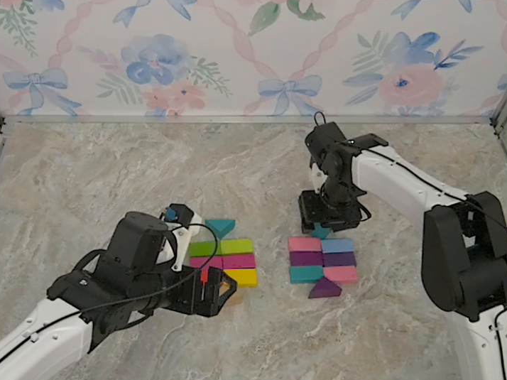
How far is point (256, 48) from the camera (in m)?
1.126
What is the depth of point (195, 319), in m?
0.929
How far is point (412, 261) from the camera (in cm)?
100.6
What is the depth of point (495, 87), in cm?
120.7
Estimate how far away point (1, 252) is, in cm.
101.1
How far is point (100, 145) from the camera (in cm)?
118.5
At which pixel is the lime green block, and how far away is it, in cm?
(231, 246), 101.5 cm
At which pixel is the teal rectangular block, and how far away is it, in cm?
(298, 274), 98.6 cm
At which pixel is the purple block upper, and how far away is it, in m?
(299, 258), 0.998 m
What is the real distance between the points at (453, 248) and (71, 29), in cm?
83.3
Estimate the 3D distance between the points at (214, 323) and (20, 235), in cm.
42.2
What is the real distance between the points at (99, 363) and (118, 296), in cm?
33.8
